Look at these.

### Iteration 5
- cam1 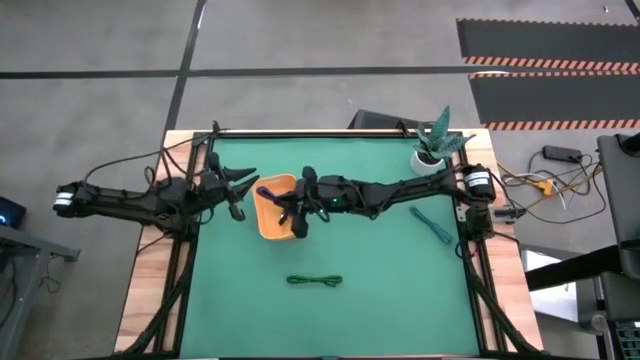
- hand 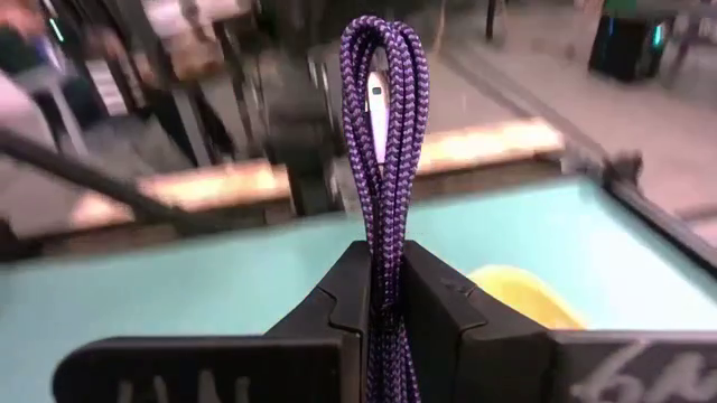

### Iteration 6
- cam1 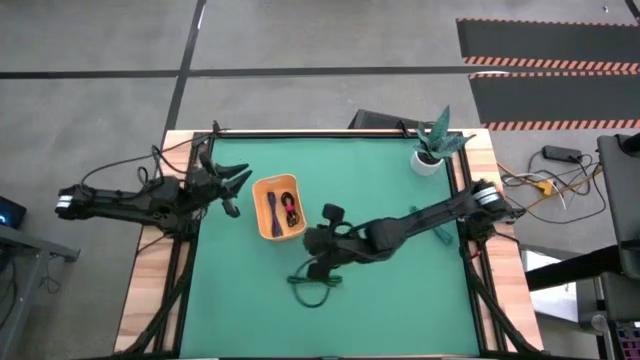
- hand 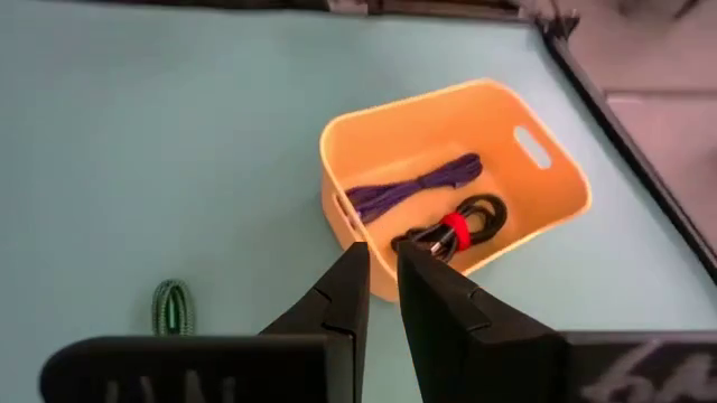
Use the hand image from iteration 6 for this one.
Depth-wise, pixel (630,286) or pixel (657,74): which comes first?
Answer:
pixel (630,286)
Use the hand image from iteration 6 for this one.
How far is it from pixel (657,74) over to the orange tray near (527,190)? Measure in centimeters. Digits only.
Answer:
223.5
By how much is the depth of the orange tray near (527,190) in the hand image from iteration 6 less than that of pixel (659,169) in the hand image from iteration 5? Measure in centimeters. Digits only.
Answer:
127.3
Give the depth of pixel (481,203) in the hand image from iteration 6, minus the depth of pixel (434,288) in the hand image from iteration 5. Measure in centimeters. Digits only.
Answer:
26.3
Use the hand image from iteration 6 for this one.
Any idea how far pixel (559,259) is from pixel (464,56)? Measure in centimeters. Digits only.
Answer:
25.2
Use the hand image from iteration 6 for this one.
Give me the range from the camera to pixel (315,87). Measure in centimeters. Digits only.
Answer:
34.9
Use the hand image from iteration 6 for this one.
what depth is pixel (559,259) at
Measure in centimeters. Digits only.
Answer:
32.9
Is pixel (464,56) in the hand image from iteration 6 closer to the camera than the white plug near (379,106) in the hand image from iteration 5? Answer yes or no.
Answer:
no
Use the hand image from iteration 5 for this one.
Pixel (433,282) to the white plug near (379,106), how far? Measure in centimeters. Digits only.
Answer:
4.9
